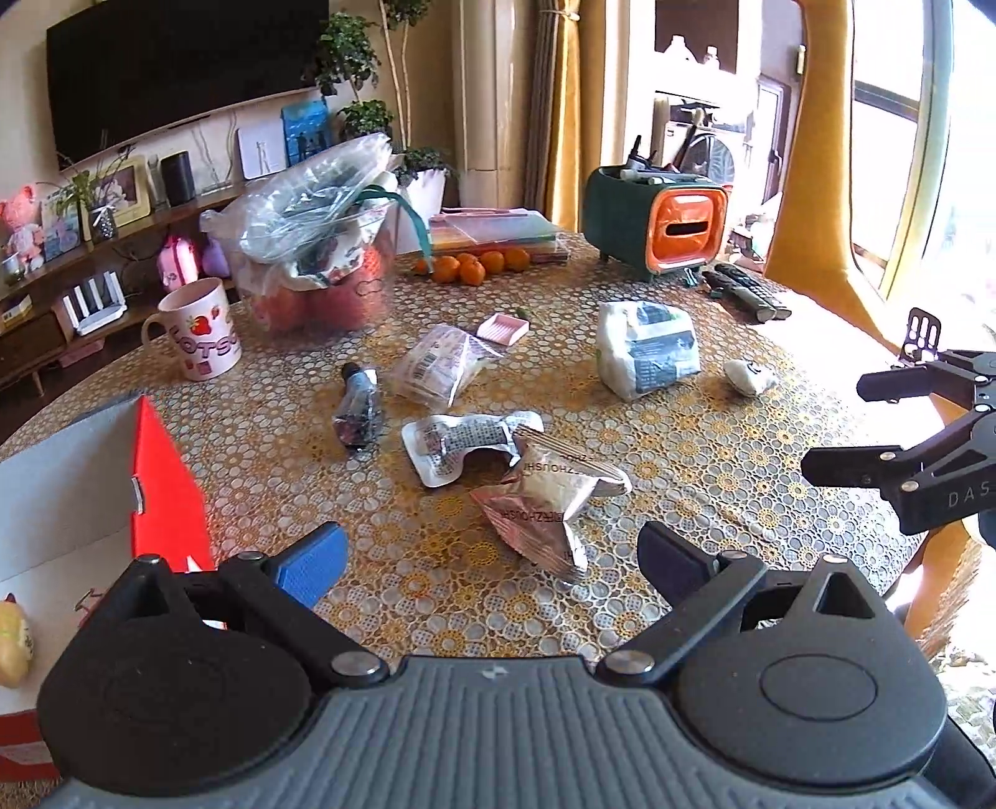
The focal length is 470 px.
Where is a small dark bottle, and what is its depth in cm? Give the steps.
Position in the image: (358, 404)
Edges: (340, 403), (381, 411)
Span in the image = √((381 - 340)² + (411 - 403)²) = 42 px
Actual span ≈ 3.4 cm
Depth = focal length × actual span / span in the image = 470 × 3.4 / 42 = 38.0 cm
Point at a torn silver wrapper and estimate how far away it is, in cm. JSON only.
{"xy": [460, 445], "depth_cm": 35.6}
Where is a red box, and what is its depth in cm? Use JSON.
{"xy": [164, 492], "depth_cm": 23.7}
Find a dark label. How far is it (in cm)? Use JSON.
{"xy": [647, 348], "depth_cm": 41.4}
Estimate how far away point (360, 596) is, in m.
0.27
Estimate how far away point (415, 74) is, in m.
1.49
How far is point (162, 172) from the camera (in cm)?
130.1
